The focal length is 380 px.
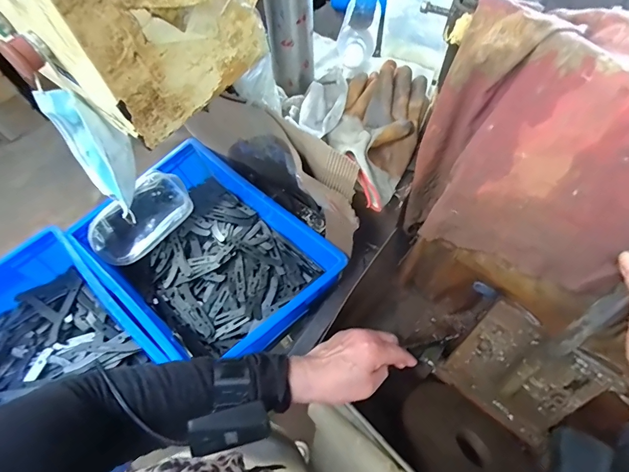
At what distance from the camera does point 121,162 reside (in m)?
0.469

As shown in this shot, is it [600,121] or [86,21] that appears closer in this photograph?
[86,21]

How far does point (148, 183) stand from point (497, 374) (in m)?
0.657

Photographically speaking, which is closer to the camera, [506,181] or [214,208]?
[506,181]

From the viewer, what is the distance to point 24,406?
0.281 meters

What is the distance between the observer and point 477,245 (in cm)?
44.4

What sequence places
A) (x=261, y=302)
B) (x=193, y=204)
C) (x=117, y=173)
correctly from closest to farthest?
(x=117, y=173)
(x=261, y=302)
(x=193, y=204)

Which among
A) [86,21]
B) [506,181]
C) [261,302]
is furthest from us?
[261,302]

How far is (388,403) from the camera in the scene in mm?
565

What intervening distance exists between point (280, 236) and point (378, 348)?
36.7 cm

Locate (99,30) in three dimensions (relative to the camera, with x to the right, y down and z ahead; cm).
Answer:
(-16.8, -16.0, 29.7)

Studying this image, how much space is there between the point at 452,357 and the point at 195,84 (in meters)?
0.502

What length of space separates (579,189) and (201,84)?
0.399 m

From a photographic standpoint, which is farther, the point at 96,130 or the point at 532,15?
the point at 96,130

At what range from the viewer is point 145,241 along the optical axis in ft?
2.431

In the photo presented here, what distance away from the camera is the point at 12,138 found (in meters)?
1.754

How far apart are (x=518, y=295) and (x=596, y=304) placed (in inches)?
3.39

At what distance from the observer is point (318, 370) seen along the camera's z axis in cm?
41.0

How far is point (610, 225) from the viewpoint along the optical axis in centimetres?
36.2

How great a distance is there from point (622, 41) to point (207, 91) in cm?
46.8

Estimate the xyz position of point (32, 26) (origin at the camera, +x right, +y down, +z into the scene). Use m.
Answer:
(-0.257, -0.190, 0.346)

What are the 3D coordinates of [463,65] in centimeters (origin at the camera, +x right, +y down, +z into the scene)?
(15.8, -18.1, 40.3)

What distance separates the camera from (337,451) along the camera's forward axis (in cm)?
55.7
